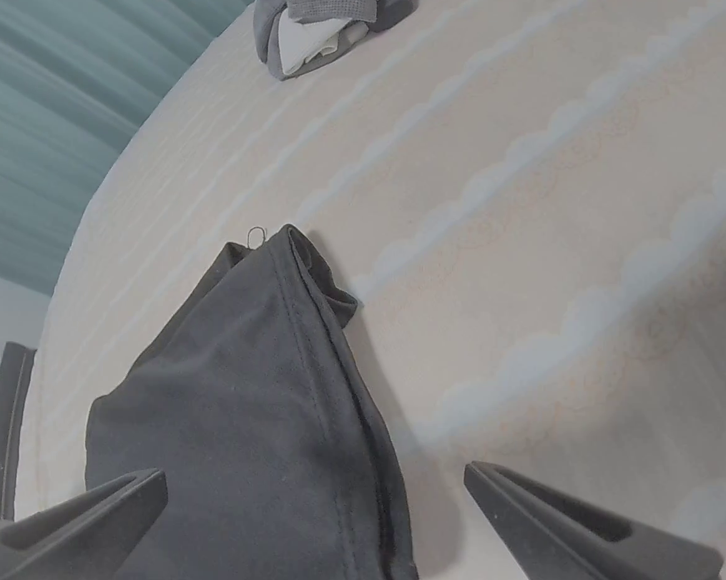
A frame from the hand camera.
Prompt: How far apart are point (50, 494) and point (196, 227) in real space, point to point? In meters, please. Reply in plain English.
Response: The real-world distance between point (50, 494) and point (196, 227) is approximately 0.541 m.

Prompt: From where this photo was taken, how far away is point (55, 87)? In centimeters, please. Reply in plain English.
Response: The camera is separated from point (55, 87) by 92.9 cm.

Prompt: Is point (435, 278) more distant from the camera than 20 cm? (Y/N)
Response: N

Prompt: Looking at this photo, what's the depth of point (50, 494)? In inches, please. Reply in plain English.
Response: Point (50, 494) lies at roughly 12.7 in from the camera.

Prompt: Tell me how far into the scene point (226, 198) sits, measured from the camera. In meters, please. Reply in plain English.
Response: The depth of point (226, 198) is 0.285 m.

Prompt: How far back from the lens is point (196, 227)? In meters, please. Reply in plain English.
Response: Along the camera's viewing axis, point (196, 227) is 0.299 m out.

